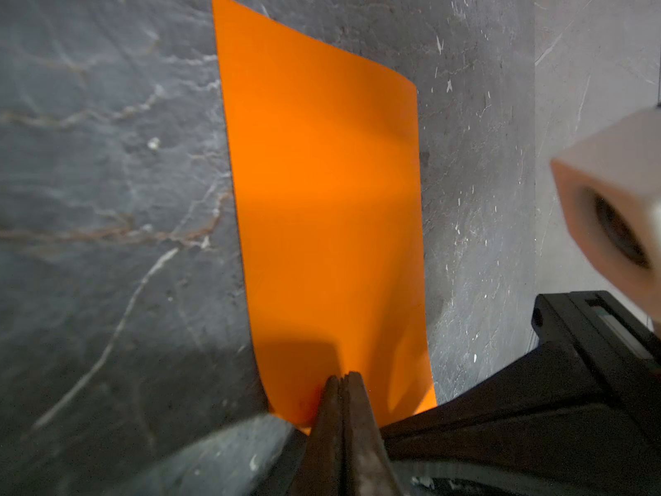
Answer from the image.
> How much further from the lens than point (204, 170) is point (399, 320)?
6.6 cm
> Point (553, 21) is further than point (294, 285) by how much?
42.9 cm
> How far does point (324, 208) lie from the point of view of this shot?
8.9 cm
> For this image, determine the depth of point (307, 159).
8.3 cm
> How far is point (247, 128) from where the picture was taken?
7.0 cm
